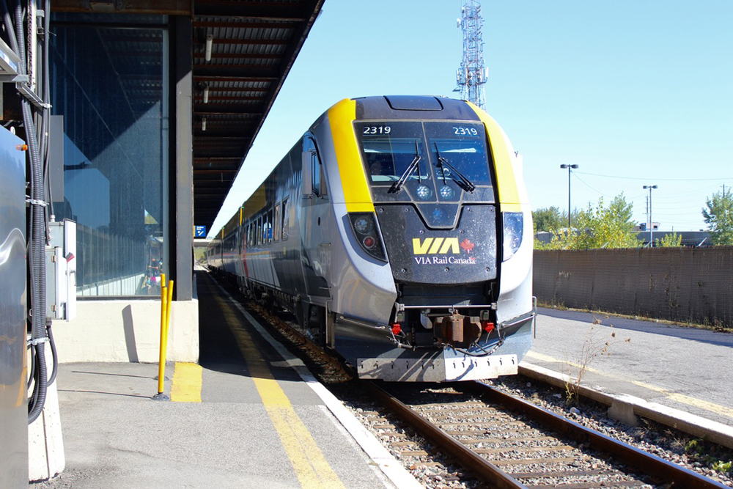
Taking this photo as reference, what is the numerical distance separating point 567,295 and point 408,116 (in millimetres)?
14165

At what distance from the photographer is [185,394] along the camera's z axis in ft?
24.2

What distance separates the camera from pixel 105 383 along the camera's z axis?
7.68 meters

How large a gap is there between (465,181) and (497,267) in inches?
40.9

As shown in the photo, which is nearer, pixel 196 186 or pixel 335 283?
pixel 335 283

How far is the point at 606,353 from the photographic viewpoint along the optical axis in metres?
10.8

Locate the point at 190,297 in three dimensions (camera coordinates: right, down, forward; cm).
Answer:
(-230, 69, 935)

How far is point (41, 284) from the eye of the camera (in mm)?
4242

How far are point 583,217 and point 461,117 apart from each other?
26.8 meters

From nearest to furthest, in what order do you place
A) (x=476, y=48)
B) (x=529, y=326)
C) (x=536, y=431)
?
(x=536, y=431), (x=529, y=326), (x=476, y=48)

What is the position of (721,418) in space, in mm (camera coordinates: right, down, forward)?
(3363, 1645, 6750)

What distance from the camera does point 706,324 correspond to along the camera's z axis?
15156 millimetres

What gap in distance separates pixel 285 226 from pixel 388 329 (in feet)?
15.4

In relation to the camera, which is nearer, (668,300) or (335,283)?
(335,283)

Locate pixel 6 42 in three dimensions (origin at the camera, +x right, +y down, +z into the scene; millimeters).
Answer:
(-2227, -1250, 4406)

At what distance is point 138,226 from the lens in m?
9.53

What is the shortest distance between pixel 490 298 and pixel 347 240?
165cm

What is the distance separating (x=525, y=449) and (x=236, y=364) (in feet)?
15.2

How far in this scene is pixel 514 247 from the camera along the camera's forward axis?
7.71 m

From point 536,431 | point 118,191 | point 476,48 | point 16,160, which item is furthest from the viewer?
point 476,48

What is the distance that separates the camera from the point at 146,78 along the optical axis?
9.70 m

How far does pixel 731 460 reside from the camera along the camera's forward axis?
5754 millimetres

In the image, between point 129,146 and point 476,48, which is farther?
point 476,48
